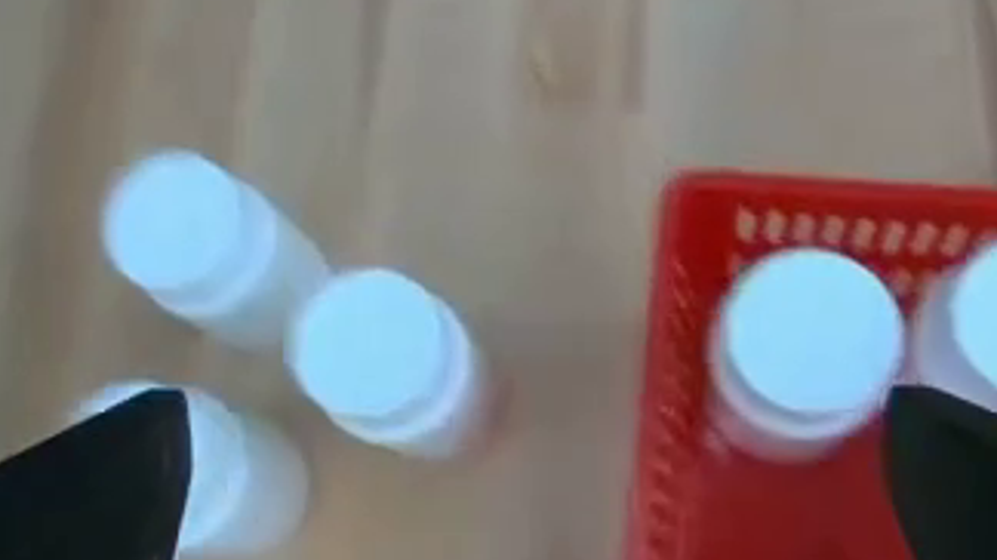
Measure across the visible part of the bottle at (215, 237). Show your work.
Physical size: about 3.7 cm
Edges: (167, 309), (250, 187)
Size in pixels = sqrt((250 - 167)^2 + (309 - 187)^2) = 148 px
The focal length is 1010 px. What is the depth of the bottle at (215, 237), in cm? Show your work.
Depth = focal length * physical size / size in pixels = 1010 * 3.7 / 148 = 25.2 cm
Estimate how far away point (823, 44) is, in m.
0.30
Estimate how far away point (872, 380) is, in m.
0.20
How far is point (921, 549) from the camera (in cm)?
10.2
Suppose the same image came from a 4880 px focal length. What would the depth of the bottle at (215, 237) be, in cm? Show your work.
Depth = focal length * physical size / size in pixels = 4880 * 3.7 / 148 = 122.0 cm
